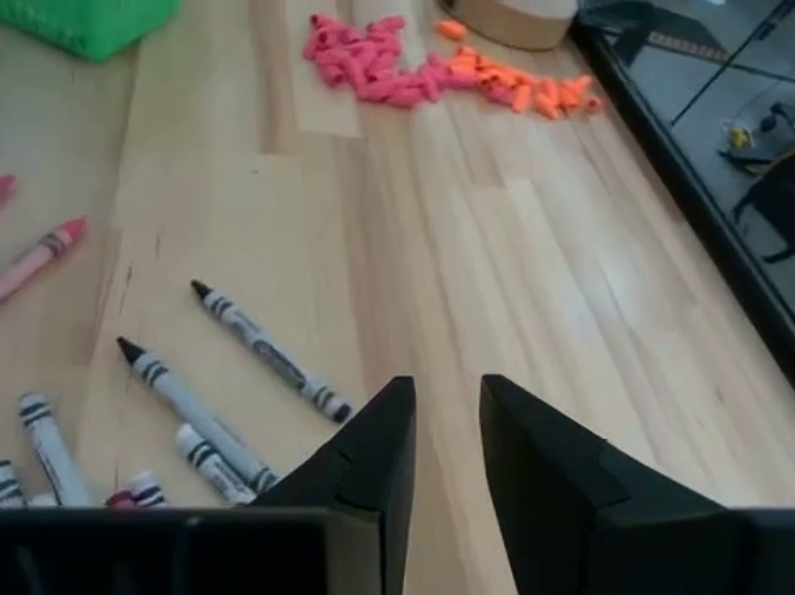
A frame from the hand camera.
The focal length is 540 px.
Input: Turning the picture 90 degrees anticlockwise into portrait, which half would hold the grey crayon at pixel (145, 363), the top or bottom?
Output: Bottom.
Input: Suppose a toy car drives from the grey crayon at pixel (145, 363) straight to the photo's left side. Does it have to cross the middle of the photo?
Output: No.
